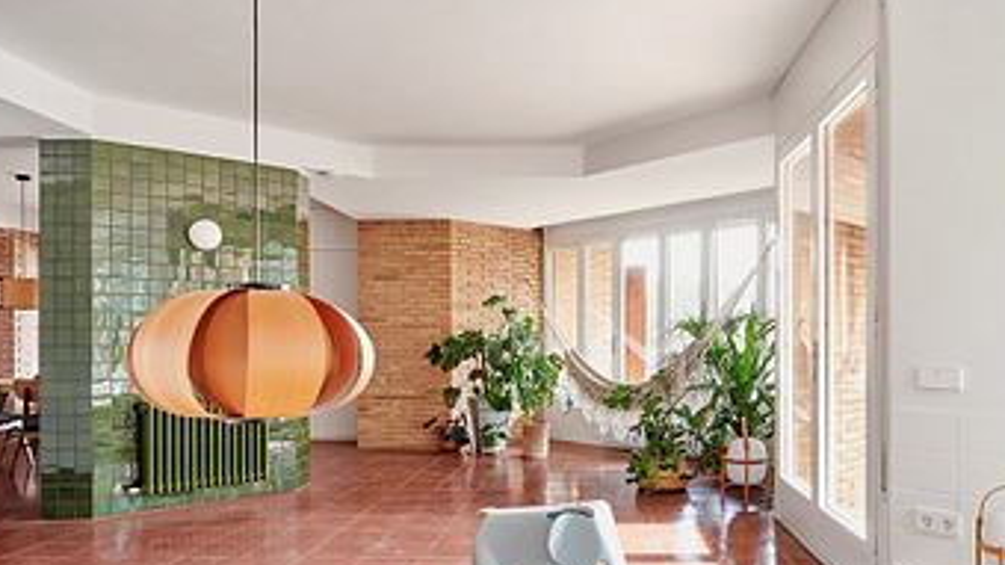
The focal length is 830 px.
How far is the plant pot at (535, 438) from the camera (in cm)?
678.9
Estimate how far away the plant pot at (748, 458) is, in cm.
501.6
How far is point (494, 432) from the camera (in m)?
6.891
